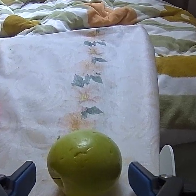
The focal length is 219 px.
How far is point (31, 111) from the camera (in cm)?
23.2
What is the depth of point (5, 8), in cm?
81.4
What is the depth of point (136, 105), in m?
0.23
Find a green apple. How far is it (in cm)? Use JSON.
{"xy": [85, 168], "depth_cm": 12.2}
